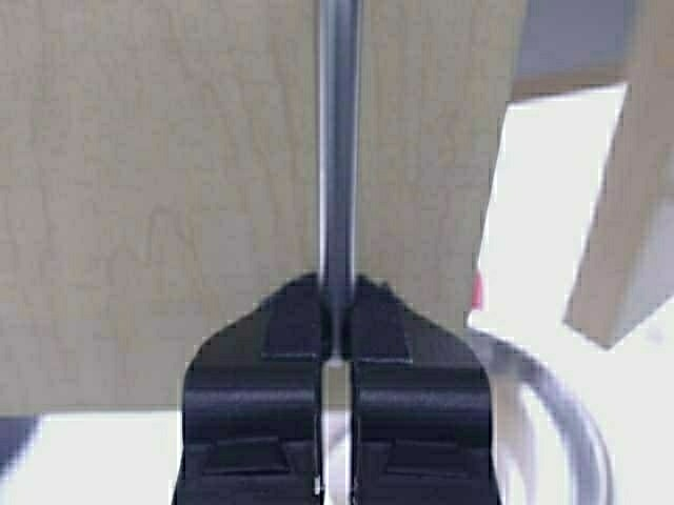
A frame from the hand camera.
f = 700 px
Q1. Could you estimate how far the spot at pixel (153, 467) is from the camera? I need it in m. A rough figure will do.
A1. Approximately 0.52 m.

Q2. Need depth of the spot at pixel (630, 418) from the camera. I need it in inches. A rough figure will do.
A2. 22 in, roughly.

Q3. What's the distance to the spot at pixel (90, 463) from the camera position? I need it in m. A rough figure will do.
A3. 0.53 m, roughly.

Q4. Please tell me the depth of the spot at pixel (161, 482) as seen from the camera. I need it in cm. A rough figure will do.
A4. That's 51 cm.

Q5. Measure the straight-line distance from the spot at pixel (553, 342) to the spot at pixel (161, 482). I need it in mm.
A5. Around 356 mm.

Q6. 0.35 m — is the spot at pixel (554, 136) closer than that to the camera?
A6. no

